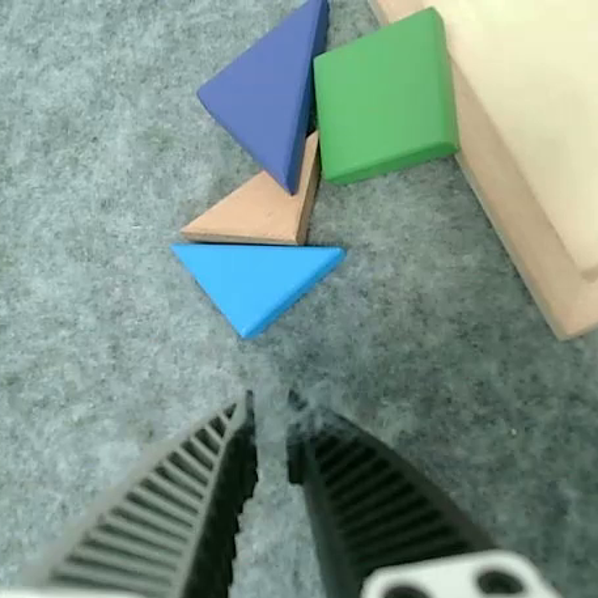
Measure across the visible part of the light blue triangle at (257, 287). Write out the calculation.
Physical size ≈ 2.4 cm
Edge pixels: (256, 334), (258, 245)
Apparent size = √((258 - 256)² + (334 - 245)²) = 89 px
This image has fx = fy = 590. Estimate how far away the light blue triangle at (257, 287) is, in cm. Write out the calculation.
Distance = focal length × physical size / apparent size = 590 × 2.4 / 89 = 15.9 cm
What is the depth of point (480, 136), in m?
0.152
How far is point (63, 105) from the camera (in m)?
0.199
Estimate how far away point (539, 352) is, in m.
0.144
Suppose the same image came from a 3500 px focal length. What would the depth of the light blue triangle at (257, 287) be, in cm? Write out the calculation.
Distance = focal length × physical size / apparent size = 3500 × 2.4 / 89 = 94.4 cm
